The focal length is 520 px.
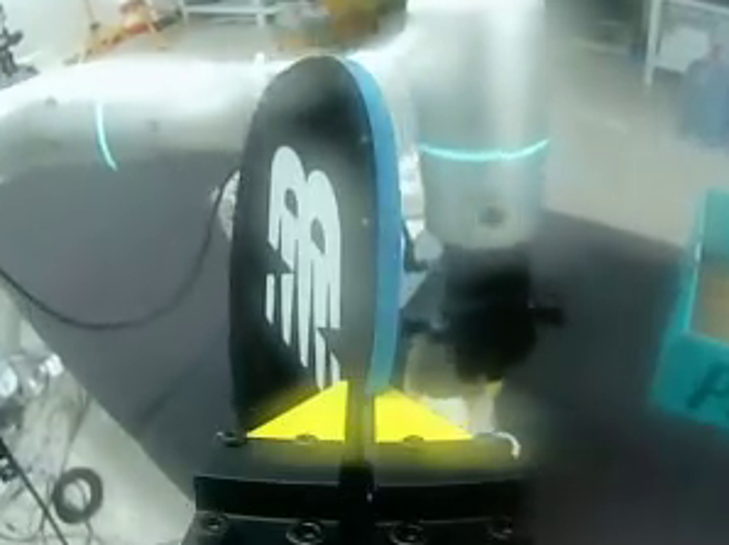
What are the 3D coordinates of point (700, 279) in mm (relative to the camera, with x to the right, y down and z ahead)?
(521, 30, 684)

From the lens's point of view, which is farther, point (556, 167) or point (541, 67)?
point (556, 167)

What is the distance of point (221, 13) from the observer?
458.6 centimetres

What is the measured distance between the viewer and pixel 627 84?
2.58 meters

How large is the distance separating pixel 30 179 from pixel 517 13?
1.43 m

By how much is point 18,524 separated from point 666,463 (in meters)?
1.78

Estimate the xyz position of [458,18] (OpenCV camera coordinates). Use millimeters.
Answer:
(58, -155, 287)

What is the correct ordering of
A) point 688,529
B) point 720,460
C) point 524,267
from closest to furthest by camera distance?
1. point 524,267
2. point 688,529
3. point 720,460

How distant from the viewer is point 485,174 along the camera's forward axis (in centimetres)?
33.7

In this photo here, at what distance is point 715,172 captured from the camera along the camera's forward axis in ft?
6.48

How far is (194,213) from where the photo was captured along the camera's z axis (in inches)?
39.76

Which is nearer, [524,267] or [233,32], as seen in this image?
[524,267]

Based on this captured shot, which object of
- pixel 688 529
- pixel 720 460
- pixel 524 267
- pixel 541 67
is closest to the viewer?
pixel 541 67

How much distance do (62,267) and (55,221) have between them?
0.20m

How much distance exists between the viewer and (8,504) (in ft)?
4.36

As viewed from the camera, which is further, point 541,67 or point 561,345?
point 561,345

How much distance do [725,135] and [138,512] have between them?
2.86m

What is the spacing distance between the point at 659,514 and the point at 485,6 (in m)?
0.56

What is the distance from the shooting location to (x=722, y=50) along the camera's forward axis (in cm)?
189.7

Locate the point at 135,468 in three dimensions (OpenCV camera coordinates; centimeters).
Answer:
(-70.9, 63.8, 143.9)

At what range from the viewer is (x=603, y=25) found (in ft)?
10.44

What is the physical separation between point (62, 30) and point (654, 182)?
189.22 inches

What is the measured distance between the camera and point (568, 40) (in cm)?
307.6
